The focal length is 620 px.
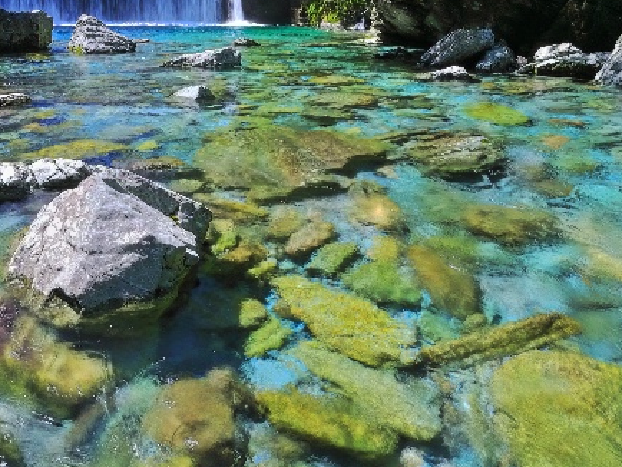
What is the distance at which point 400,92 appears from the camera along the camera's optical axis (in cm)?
746

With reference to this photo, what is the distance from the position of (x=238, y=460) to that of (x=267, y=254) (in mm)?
1325

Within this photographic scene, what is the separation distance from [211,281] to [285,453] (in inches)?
41.4

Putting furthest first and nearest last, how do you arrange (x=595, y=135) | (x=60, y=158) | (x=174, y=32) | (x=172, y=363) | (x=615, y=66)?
(x=174, y=32) → (x=615, y=66) → (x=595, y=135) → (x=60, y=158) → (x=172, y=363)

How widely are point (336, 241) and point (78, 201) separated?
1291 millimetres

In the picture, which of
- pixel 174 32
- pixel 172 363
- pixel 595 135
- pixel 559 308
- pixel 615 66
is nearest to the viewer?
pixel 172 363

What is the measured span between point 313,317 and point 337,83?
600 cm

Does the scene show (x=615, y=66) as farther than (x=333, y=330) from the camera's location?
Yes

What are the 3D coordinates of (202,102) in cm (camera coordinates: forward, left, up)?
(664, 119, 144)

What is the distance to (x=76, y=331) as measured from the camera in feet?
7.51

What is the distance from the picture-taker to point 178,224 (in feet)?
9.70

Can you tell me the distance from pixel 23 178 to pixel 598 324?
3048 millimetres

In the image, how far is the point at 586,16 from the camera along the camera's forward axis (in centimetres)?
919

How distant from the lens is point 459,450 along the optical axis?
1.91 meters

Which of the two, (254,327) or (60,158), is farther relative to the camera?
(60,158)

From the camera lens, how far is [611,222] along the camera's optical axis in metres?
3.51

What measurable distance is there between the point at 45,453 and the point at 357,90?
20.7 ft

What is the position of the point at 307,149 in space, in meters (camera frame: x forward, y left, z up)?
(4.83, 0.03, 0.67)

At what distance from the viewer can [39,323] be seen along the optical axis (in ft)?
7.64

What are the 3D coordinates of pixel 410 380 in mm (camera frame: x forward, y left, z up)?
(2198, -332, -486)

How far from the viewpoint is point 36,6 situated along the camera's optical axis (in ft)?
59.4

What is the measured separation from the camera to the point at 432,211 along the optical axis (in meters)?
3.65

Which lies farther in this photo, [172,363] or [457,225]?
[457,225]
